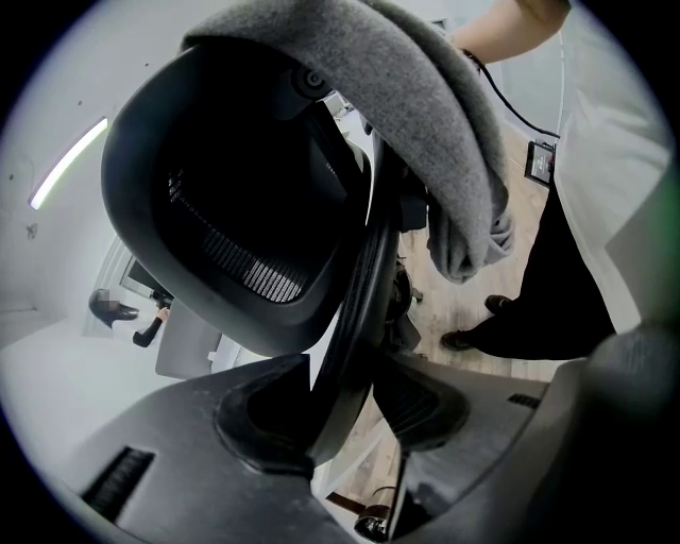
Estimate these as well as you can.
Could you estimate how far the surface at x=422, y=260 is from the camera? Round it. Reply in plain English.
The surface at x=422, y=260 has a depth from the camera of 47 in.
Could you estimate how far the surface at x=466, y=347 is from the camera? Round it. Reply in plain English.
The surface at x=466, y=347 has a depth from the camera of 30 in.
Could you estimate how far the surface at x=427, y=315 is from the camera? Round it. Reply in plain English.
The surface at x=427, y=315 has a depth from the camera of 39 in.
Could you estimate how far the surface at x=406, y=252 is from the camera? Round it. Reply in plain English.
The surface at x=406, y=252 has a depth from the camera of 52 in.
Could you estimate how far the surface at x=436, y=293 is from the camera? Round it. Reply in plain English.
The surface at x=436, y=293 has a depth from the camera of 41 in.
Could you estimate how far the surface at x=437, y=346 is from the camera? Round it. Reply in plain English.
The surface at x=437, y=346 has a depth from the camera of 35 in.
